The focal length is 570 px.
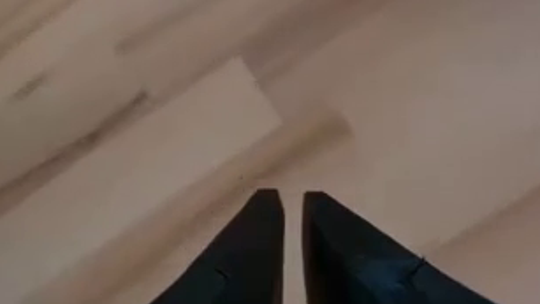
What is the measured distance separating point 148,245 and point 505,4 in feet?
0.706

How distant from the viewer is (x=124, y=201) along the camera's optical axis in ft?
0.980

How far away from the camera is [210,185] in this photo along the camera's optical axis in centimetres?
29.4

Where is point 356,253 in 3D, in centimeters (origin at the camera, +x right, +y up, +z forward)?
(1.2, -1.4, 7.9)

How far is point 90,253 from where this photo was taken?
0.303 meters

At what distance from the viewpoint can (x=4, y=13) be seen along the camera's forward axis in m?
0.293

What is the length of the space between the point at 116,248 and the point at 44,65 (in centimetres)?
10.4

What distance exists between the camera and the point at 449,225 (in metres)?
0.287

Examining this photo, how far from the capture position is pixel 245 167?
292 millimetres

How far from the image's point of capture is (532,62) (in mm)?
275

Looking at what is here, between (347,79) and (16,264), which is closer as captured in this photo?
(347,79)

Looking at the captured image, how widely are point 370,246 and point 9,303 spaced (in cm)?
28.6

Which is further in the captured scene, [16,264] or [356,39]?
[16,264]

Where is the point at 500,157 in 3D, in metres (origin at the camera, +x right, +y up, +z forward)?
(0.112, -0.002, 0.281)

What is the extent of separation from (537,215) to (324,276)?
0.228m

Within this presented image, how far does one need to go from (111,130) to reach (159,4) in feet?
0.231

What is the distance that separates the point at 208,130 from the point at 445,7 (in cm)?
13.2

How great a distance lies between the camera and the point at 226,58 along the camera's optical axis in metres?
0.287

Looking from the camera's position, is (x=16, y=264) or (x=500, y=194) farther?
(x=16, y=264)

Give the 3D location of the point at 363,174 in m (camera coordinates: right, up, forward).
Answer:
(0.046, -0.011, 0.287)

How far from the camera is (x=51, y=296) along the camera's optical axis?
30.7cm
